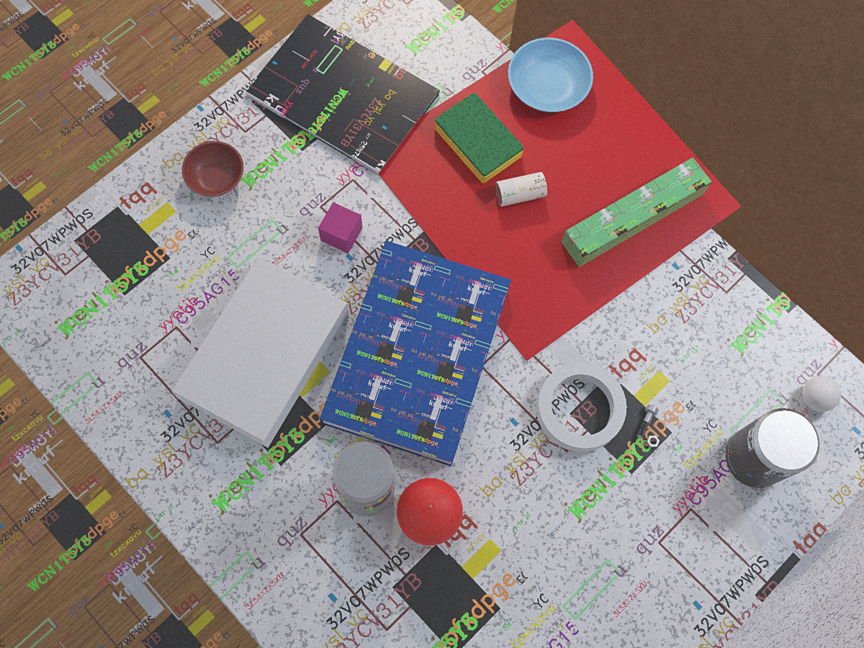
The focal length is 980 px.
How far from the camera would you say the surface at (524, 525) is in m? Use a full sentence. The camera sees the surface at (524, 525) at a depth of 1.16m.
Distance from the box located at (261, 351) to the bowl located at (550, 75) in m? Use a full sentence. Between the bowl located at (550, 75) and the box located at (261, 351), the distance is 0.55m.
Which would the camera see as farther away: the bowl located at (550, 75) or the surface at (106, 11)? Use a full sentence. Of the bowl located at (550, 75) and the surface at (106, 11), the more remote from the camera is the surface at (106, 11).
From where this photo was taken, how far away is the box located at (261, 351) in m? Use a full sentence. The camera's distance to the box located at (261, 351) comes out to 1.18m.
The surface at (392, 88) is less than 0.6m from camera, true? True or false? False
How far is it from the battery located at (521, 189) over to the bolt located at (647, 419) in m? Use a full sentence. The battery located at (521, 189) and the bolt located at (647, 419) are 0.33m apart.
the surface at (682, 636) further from lens than the surface at (150, 131)
True or false? False
Camera distance of the surface at (423, 399) in m? Use a full sentence. The estimated depth of the surface at (423, 399) from the camera is 1.17m.
